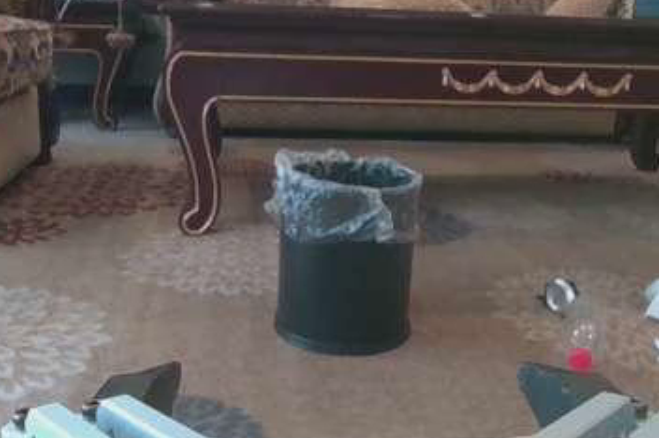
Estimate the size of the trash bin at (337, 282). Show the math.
Physical span ≈ 33.5 cm
Edge pixels: (331, 353), (348, 155)
Span in the image = √((348 - 331)² + (353 - 155)²) = 199 px
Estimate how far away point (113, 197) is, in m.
1.99
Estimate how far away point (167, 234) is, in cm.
168.7
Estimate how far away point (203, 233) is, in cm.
170.5
